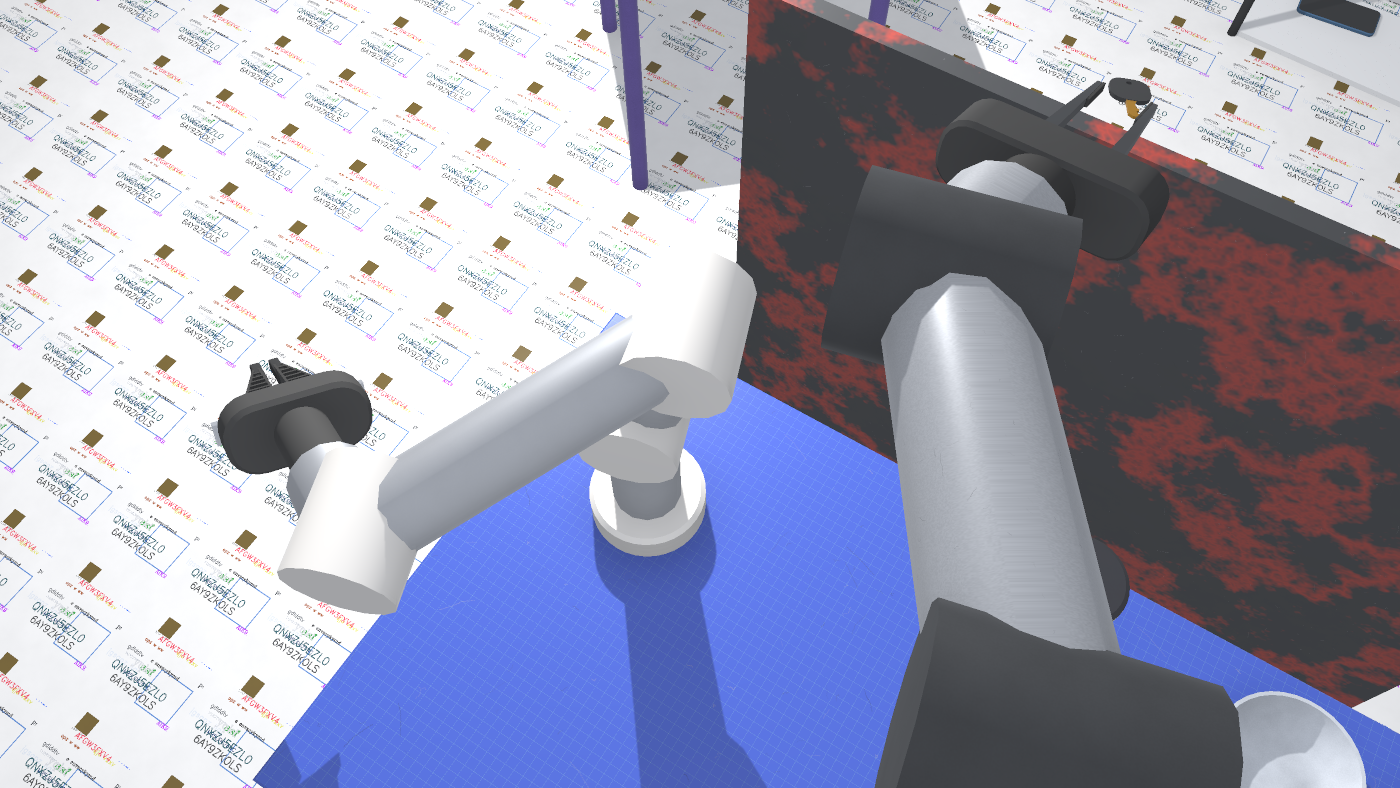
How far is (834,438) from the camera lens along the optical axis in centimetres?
103.8

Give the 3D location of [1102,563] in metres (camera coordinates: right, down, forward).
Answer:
(0.303, 0.127, 0.865)

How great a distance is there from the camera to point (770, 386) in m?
1.619

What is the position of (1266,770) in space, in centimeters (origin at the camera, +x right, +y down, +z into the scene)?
(44.1, 29.3, 89.6)

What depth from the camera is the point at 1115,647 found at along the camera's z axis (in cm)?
45.0

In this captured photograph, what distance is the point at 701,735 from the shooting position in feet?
2.995

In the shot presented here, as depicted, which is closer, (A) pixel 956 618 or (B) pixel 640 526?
(A) pixel 956 618

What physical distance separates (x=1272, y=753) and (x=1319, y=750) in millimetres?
35

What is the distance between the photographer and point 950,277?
55.8 cm

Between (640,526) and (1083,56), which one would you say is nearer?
(640,526)

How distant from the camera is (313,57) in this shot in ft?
7.029

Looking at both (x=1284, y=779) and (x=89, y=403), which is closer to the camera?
(x=1284, y=779)

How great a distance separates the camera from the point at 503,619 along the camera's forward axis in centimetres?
95.8

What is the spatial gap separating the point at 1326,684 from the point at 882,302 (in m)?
1.162

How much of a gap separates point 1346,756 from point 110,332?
1783mm

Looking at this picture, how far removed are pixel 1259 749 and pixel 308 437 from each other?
76.0 cm

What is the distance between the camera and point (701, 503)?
3.190 feet
